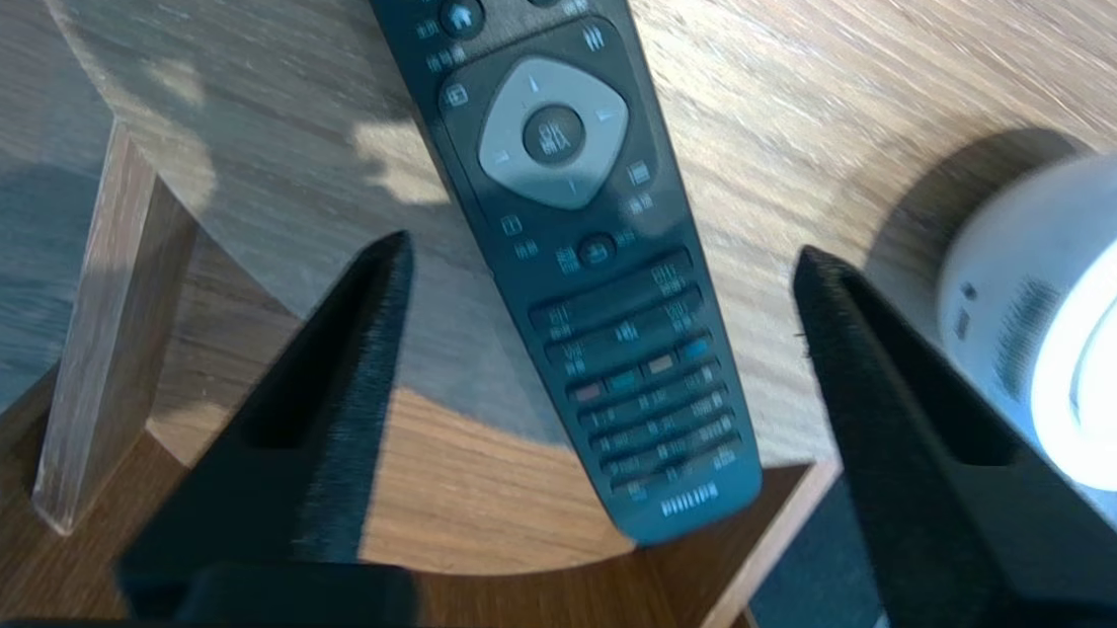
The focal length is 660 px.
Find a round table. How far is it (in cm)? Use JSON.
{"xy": [815, 29], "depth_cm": 16.3}
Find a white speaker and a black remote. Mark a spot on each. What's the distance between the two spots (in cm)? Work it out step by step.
White speaker: pixel (1069, 311), depth ~ 13.0 cm
Black remote: pixel (553, 212), depth ~ 14.6 cm
Difference across the image ~ 10.6 cm
Depth difference = 14.6 - 13.0 = 1.6 cm
Total distance = sqrt(difference across the image**2 + depth difference**2) = sqrt(10.6**2 + 1.6**2) = 10.7 cm
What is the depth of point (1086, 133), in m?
0.180
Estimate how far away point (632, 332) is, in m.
0.158
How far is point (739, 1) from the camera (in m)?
0.158
